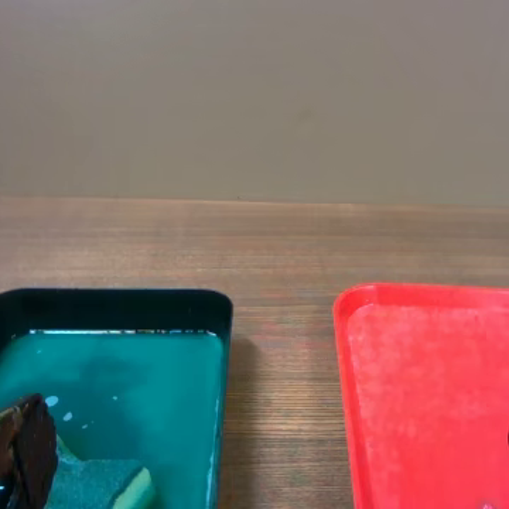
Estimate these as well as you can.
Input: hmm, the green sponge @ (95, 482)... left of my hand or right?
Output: Left.
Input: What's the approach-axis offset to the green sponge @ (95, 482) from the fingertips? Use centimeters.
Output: Approx. 8.1 centimeters.
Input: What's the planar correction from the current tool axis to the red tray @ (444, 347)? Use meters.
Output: 0.131 meters to the right / 0.159 meters down.
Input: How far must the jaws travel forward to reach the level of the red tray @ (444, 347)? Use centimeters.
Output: Approx. 23.2 centimeters.
